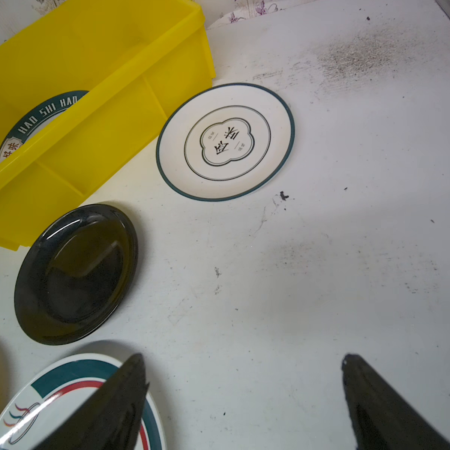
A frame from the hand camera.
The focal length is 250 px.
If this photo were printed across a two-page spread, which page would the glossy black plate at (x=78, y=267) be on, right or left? left
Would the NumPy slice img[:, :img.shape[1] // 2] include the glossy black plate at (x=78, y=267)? yes
